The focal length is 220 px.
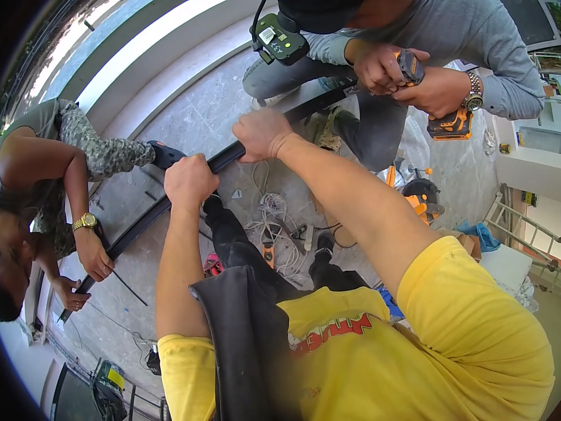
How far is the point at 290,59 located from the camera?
0.756ft

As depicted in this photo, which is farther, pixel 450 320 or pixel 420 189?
pixel 420 189

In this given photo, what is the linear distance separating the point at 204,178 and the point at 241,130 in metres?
0.111

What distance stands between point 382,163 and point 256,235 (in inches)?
27.95

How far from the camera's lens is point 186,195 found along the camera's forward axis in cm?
35.0

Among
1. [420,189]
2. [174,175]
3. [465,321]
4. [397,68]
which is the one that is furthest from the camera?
[420,189]

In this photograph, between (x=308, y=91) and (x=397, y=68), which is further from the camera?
(x=308, y=91)

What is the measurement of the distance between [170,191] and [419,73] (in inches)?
18.74

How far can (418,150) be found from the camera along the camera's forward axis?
45.56 inches

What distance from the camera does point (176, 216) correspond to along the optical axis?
33.4 centimetres

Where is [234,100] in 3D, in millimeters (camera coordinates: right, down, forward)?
(-235, -526, 926)

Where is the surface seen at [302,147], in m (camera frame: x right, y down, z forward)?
(0.035, -0.105, 0.349)

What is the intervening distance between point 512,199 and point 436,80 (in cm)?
283.0

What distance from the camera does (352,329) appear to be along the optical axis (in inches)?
10.88

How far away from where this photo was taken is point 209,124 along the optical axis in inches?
36.94

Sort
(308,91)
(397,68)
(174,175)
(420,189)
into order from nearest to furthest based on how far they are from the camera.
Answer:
(397,68) < (174,175) < (420,189) < (308,91)

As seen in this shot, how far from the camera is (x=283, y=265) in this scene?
1.168 m

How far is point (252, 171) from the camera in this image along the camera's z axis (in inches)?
40.80

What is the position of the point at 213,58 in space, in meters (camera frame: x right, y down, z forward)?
(-0.337, -0.697, 0.783)

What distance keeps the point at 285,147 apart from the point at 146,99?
87.5 cm

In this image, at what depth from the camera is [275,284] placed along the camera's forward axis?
1.865 feet

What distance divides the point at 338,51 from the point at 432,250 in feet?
1.385
